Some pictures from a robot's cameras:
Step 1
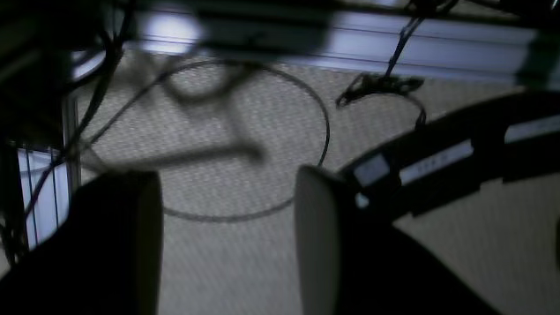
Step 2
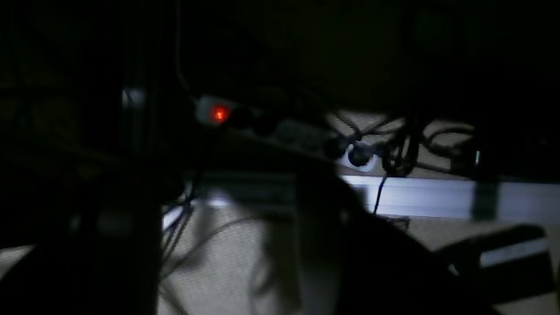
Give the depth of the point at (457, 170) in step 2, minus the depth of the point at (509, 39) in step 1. 20.3 centimetres.
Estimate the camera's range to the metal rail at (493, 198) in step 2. Approx. 67.8 centimetres.
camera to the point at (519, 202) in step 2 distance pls Approx. 67.9 centimetres.
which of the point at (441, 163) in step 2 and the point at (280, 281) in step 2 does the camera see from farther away The point at (280, 281) in step 2.
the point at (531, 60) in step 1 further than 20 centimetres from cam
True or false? True.
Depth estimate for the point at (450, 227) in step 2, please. Approx. 72.1 centimetres.
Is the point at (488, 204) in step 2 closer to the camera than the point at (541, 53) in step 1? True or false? False.
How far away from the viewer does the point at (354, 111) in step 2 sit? Approx. 69.3 centimetres.
